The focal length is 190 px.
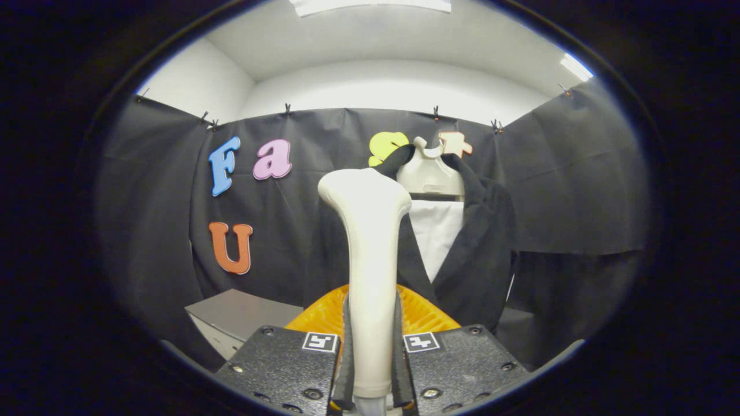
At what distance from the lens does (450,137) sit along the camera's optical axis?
796 millimetres

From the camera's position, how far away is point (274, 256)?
2.282 ft

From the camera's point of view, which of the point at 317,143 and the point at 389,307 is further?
the point at 317,143

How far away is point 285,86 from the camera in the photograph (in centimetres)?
82.5

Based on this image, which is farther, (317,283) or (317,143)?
(317,143)

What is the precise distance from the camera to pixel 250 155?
0.70 meters

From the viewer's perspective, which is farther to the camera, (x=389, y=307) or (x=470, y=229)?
(x=470, y=229)

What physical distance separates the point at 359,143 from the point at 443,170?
52.8 centimetres

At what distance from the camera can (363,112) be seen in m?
0.78

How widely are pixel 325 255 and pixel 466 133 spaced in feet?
3.14

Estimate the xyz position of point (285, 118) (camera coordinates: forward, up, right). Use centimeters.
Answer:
(74.3, 53.5, -44.8)

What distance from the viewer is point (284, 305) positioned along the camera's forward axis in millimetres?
537

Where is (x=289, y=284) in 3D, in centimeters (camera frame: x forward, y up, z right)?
(69.2, -36.9, -37.5)

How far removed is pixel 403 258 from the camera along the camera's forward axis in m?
0.27

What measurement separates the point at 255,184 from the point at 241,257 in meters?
0.40

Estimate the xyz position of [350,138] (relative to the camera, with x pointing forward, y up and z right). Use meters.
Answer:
(0.755, 0.365, -0.110)

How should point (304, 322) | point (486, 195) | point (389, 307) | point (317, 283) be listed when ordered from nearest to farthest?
point (304, 322), point (389, 307), point (317, 283), point (486, 195)

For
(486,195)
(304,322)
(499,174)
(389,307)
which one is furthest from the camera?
(499,174)

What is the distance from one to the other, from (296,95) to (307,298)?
3.746 feet

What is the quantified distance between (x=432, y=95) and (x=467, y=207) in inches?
37.55

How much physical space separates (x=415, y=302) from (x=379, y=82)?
46.82 inches

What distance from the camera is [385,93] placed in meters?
0.83

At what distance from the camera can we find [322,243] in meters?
0.29
